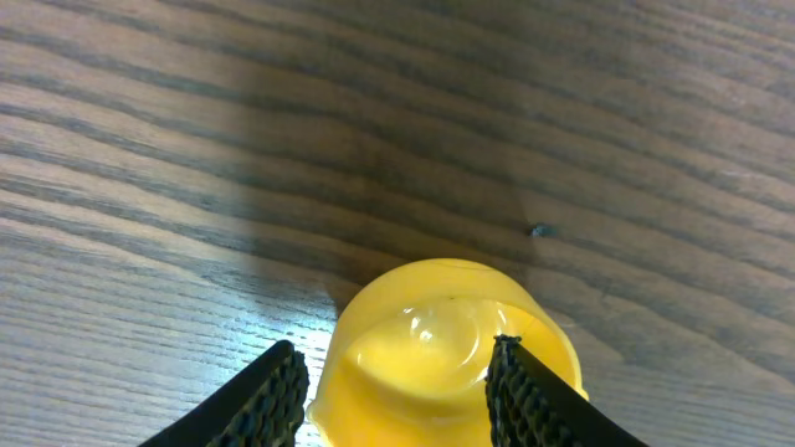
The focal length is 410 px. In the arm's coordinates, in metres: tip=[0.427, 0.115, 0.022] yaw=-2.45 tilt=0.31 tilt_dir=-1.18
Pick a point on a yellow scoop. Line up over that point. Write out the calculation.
Yellow scoop: pixel (401, 391)
Spot straight below the gripper: (390, 332)
Gap right in the image ≈ 0.003 m
Gap up in the image ≈ -0.018 m
Image right, in the arm's axes = (cos(yaw), sin(yaw)) = (cos(-2.45), sin(-2.45)) = (-0.770, -0.638)
Image up, in the arm's axes = (-sin(yaw), cos(yaw)) = (0.638, -0.770)
Move = gap right × image right + gap up × image up = 0.003 × (-0.770, -0.638) + (-0.018) × (0.638, -0.770) = (-0.014, 0.012) m
New position = tip + move = (0.427, 0.115) + (-0.014, 0.012) = (0.413, 0.127) m
Length of the move = √((-0.014)² + 0.012²) = 0.018 m
Lined up before moving (within 0.02 m)? 0.018 < 0.02, so yes
